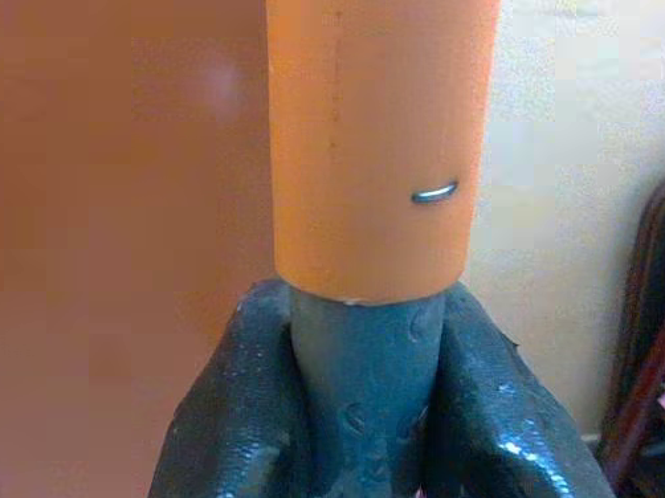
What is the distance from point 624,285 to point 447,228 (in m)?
0.943

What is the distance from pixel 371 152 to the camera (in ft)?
0.187

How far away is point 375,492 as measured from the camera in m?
0.077

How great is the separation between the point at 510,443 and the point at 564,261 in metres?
0.849

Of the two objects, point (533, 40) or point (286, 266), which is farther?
point (533, 40)

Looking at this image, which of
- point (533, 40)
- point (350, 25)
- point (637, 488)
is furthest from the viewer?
point (637, 488)

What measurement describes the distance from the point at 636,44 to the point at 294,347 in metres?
0.791

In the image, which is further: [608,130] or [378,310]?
[608,130]

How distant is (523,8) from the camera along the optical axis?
2.110 ft

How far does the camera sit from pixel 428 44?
2.18 inches

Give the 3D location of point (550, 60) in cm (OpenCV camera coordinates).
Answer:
(26.5, -22.9, 68.1)

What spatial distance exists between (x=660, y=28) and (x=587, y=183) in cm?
20.5

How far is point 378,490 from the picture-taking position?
0.251 feet

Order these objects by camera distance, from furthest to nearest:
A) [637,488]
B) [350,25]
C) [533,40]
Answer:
[637,488]
[533,40]
[350,25]

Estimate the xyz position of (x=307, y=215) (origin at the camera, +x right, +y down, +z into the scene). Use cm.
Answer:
(-0.3, -0.4, 6.0)

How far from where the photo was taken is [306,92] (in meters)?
0.058

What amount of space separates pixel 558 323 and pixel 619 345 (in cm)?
9.7

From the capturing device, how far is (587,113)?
0.732 m

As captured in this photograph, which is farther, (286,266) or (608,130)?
(608,130)

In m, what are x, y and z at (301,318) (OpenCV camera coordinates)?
(-0.004, 0.009, 0.066)

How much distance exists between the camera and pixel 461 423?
0.065 metres

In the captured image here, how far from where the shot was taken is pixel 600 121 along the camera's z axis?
0.743 m

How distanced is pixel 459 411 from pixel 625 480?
1027mm
